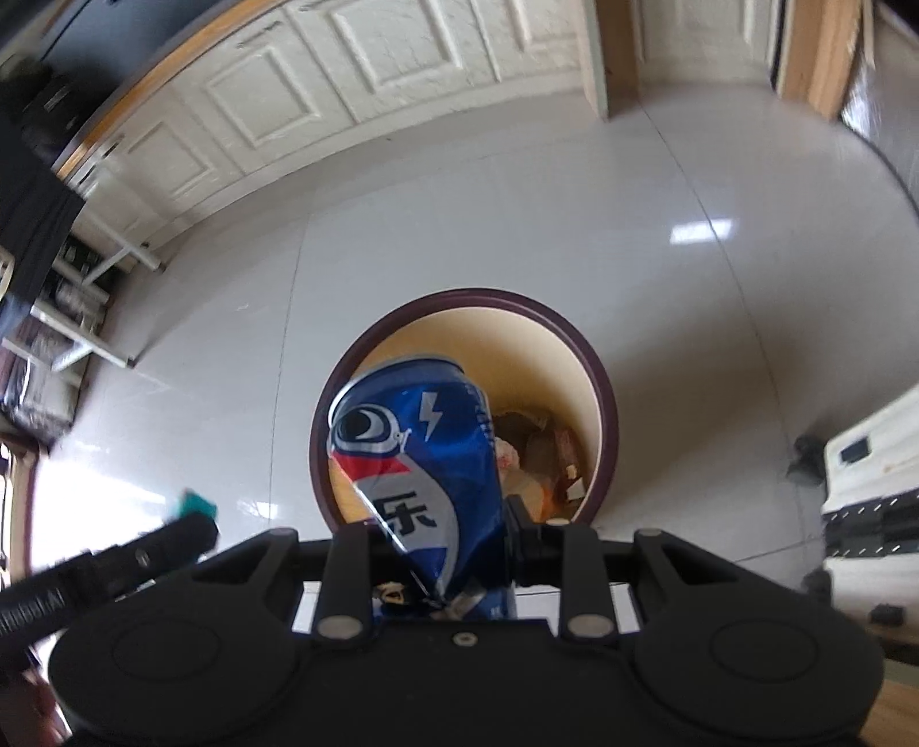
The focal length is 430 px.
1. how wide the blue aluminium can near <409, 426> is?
3.4 centimeters.
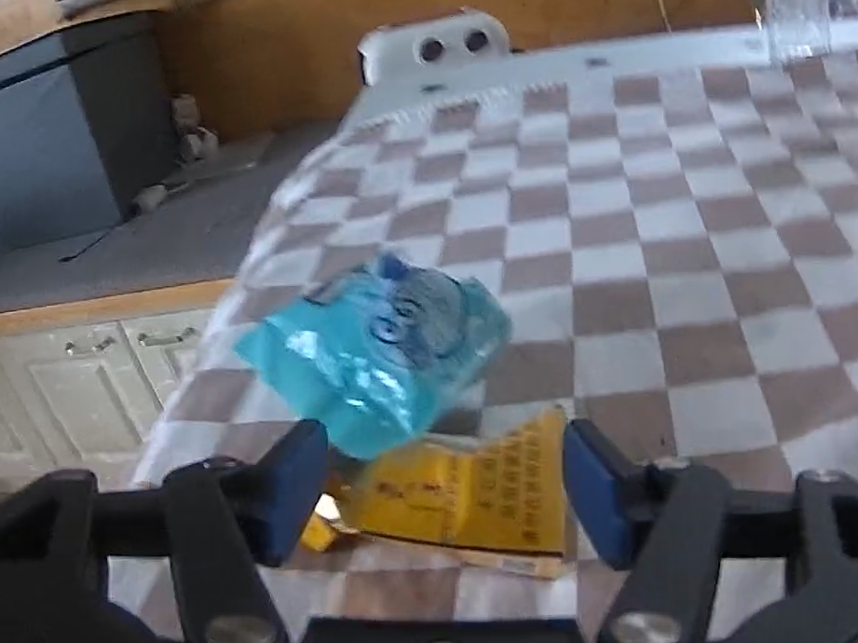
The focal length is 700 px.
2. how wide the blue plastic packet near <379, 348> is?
7.2 centimeters.
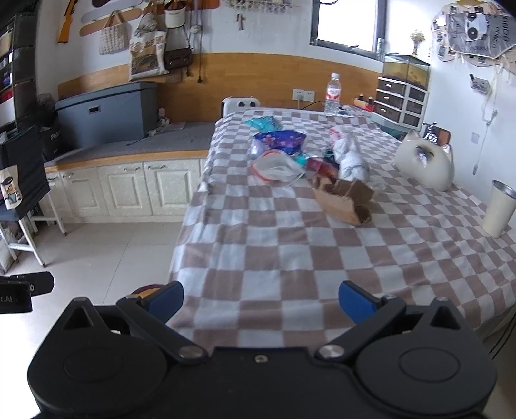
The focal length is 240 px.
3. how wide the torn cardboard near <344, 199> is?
7.6 centimeters.
